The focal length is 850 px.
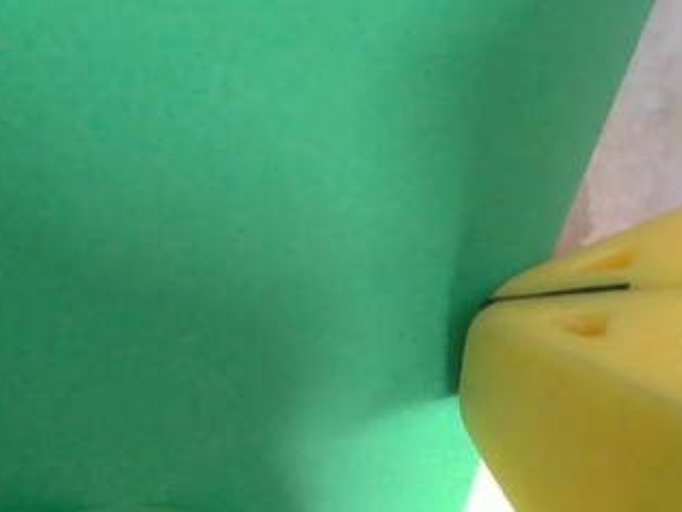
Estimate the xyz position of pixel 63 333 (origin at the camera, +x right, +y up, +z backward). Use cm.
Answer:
(-2.2, -0.6, -6.8)

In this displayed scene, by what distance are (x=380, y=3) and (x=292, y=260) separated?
0.97 inches

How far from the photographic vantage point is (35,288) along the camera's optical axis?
6.5 cm

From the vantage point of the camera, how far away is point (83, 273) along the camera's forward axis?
0.07m

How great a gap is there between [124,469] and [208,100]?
3.3cm

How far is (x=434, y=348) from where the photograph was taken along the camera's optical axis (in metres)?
0.09

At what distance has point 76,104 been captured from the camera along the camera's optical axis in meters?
0.07

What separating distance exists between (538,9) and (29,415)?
2.56 inches

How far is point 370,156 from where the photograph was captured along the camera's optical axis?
0.271ft

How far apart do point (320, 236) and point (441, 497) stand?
0.129 feet

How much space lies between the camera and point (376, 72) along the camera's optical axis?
81mm

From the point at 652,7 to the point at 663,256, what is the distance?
3.4cm

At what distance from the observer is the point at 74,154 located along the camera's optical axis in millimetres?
65

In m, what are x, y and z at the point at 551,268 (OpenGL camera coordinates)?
(0.023, -0.002, -0.095)

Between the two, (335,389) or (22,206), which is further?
(335,389)

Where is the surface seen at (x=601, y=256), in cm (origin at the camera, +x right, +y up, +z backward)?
(2.8, 0.0, -9.3)

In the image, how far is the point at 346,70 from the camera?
0.08m

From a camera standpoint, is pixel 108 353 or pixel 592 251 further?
pixel 592 251

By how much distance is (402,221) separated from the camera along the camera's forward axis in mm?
87
